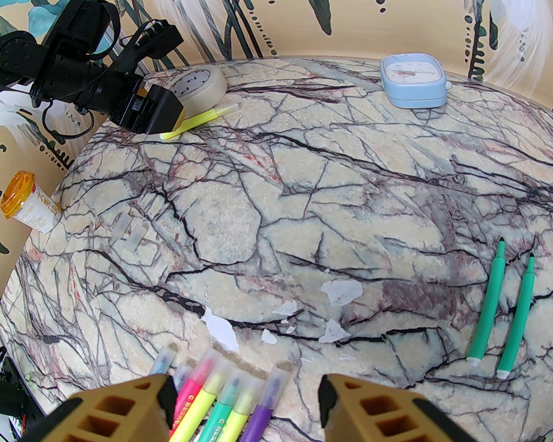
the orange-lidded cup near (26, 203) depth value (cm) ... 37.5
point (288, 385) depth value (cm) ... 21.1
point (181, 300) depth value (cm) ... 28.5
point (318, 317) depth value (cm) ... 23.2
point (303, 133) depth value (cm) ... 34.4
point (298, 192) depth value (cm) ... 30.2
